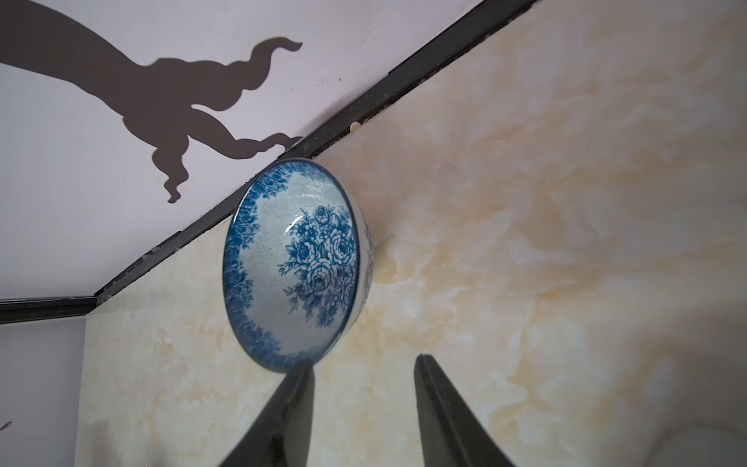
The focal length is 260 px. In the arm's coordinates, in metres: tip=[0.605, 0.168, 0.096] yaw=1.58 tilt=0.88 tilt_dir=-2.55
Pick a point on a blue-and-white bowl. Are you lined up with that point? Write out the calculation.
Blue-and-white bowl: at (291, 262)
Spot straight below the gripper: (436, 345)
Offset right in the picture ≈ -0.105 m
Offset up in the picture ≈ 0.050 m
Picture right, in the arm's axes = (cos(yaw), sin(yaw)) = (cos(1.58), sin(1.58)) = (-0.009, 1.000)
Picture up, in the arm's axes = (-sin(yaw), cos(yaw)) = (-1.000, -0.009)
Move = offset right × picture right + offset up × picture up = -0.105 × (-0.009, 1.000) + 0.050 × (-1.000, -0.009) = (-0.049, -0.105) m
Target = tip + move = (0.605, 0.168) + (-0.049, -0.105) = (0.556, 0.063) m
Distance to move = √((-0.049)² + (-0.105)²) = 0.116 m
Lined up (within 0.02 m)? 0.116 ≥ 0.02, so no
